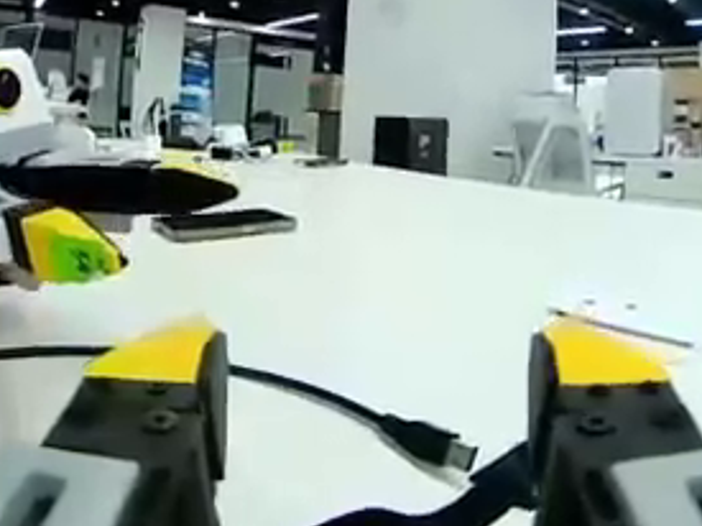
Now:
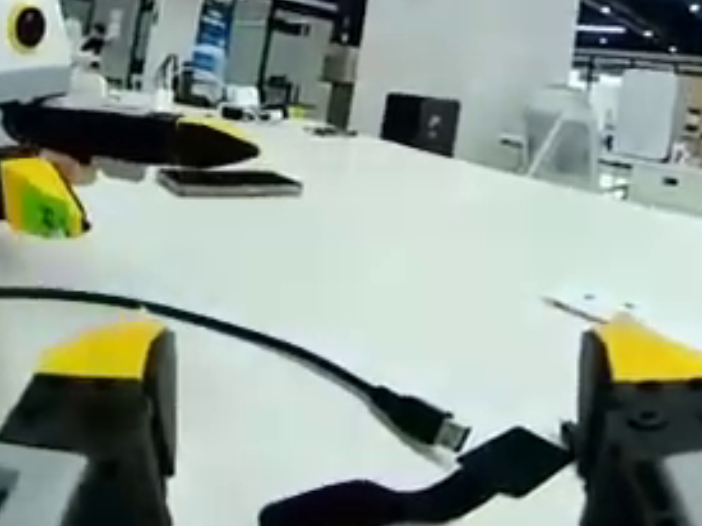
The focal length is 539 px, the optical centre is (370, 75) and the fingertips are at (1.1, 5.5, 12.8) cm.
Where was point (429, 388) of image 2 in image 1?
[431, 412]
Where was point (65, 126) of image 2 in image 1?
[52, 184]
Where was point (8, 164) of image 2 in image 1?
[30, 219]
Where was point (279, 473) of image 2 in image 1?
[295, 506]
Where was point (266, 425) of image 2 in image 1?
[280, 460]
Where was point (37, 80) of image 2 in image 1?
[19, 140]
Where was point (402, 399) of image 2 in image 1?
[408, 424]
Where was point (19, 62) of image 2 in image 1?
out of view
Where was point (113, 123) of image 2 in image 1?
[98, 176]
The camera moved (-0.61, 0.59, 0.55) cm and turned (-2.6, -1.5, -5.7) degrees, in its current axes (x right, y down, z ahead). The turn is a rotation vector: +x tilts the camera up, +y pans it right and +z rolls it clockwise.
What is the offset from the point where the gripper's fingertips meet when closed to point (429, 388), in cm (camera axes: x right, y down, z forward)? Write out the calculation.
In image 1: (431, 412)
Lens distortion: too large to triangulate
Depth ≈ 23.1 cm
Right of the camera ≈ 2.9 cm
Down from the camera ≈ 15.3 cm
Offset = (right, down, depth) − fingertips = (2.9, 15.3, 23.1) − (1.1, 5.5, 12.8) = (1.8, 9.8, 10.3) cm
Would closing now pinch that exact spot? no
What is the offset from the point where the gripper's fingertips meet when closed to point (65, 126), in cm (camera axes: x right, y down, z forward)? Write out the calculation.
In image 1: (52, 184)
Lens distortion: too large to triangulate
Depth ≈ 24.1 cm
Right of the camera ≈ -15.5 cm
Down from the camera ≈ 2.6 cm
Offset = (right, down, depth) − fingertips = (-15.5, 2.6, 24.1) − (1.1, 5.5, 12.8) = (-16.6, -2.9, 11.3) cm
Would closing now pinch that exact spot? no
